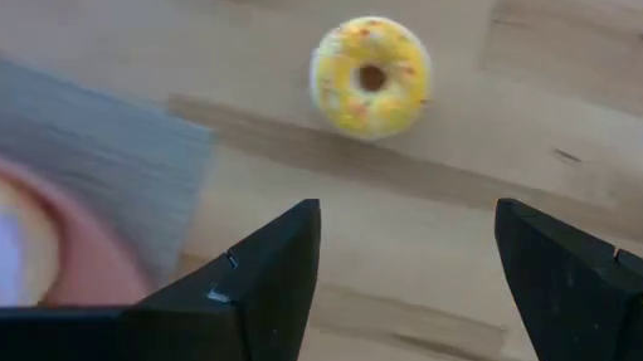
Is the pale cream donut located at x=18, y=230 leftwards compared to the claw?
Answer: yes
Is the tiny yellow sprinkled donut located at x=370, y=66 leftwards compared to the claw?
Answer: yes
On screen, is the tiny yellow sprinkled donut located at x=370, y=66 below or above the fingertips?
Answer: above
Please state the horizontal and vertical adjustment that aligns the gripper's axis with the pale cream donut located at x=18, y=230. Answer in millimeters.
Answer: 152 millimeters to the left, 29 millimeters down
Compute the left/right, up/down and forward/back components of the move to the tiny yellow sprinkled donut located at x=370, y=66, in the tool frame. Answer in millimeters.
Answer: 14 millimeters to the left, 30 millimeters up, 77 millimeters forward
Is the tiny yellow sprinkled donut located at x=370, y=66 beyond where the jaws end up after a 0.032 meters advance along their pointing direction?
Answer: yes
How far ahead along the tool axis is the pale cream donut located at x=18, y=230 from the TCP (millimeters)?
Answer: 42 millimeters
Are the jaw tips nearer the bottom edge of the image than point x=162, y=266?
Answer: no
